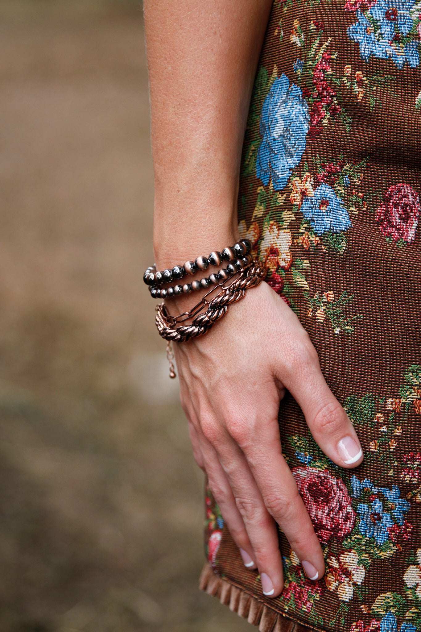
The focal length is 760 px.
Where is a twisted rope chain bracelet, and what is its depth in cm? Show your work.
Pixel: (212, 307)
Edges: (160, 335), (266, 270)
Span in the image = √((266 - 160)² + (335 - 270)²) = 124 px
Physical span ≈ 6.5 cm
Depth = focal length × physical span / span in the image = 760 × 6.5 / 124 = 39.8 cm
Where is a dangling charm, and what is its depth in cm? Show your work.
Pixel: (170, 359)
Edges: (168, 340), (173, 378)
Span in the image = √((173 - 168)² + (378 - 340)²) = 38 px
Physical span ≈ 2.4 cm
Depth = focal length × physical span / span in the image = 760 × 2.4 / 38 = 48.0 cm
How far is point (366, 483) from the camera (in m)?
0.395
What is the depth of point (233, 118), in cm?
39.8
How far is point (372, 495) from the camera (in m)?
0.395
